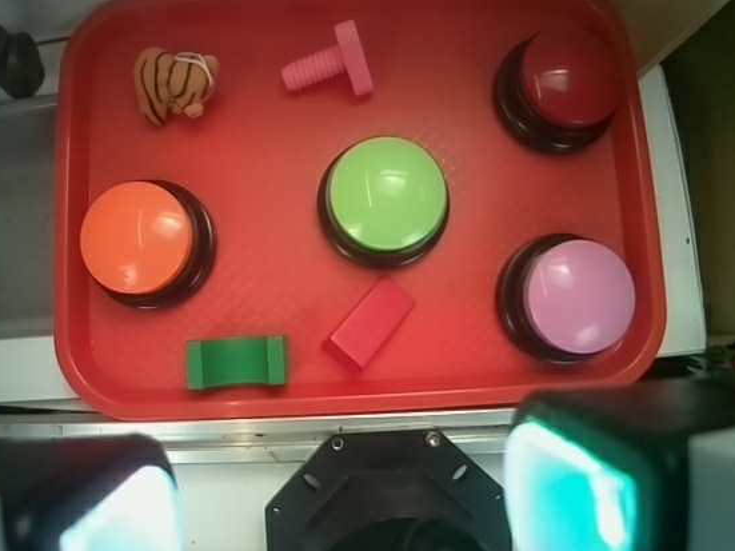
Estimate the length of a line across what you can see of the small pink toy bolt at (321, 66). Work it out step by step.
Physical size: about 5.6 cm
Opposite edges: (283, 78), (363, 55)
Size in pixels = sqrt((363 - 283)^2 + (78 - 55)^2) = 83 px
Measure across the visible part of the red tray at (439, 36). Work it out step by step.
Physical size: about 40.4 cm
Opposite edges: (56, 207), (651, 185)
Size in pixels = sqrt((651 - 56)^2 + (207 - 185)^2) = 595 px
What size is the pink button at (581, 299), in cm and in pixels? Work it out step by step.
Physical size: about 6.9 cm
Opposite edges: (555, 247), (605, 347)
Size in pixels = sqrt((605 - 555)^2 + (347 - 247)^2) = 112 px
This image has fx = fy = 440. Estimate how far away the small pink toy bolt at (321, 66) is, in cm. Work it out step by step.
Depth = focal length * physical size / size in pixels = 440 * 5.6 / 83 = 29.7 cm
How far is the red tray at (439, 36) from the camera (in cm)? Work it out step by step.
Depth = focal length * physical size / size in pixels = 440 * 40.4 / 595 = 29.9 cm
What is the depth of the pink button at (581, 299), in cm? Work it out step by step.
Depth = focal length * physical size / size in pixels = 440 * 6.9 / 112 = 27.1 cm
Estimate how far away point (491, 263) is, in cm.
29.6
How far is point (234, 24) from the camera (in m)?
0.31
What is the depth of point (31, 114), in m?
0.32
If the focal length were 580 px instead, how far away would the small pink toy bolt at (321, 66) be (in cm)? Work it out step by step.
Depth = focal length * physical size / size in pixels = 580 * 5.6 / 83 = 39.1 cm
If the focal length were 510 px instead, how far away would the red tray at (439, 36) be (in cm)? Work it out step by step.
Depth = focal length * physical size / size in pixels = 510 * 40.4 / 595 = 34.6 cm
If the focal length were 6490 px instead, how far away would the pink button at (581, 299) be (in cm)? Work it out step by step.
Depth = focal length * physical size / size in pixels = 6490 * 6.9 / 112 = 399.8 cm
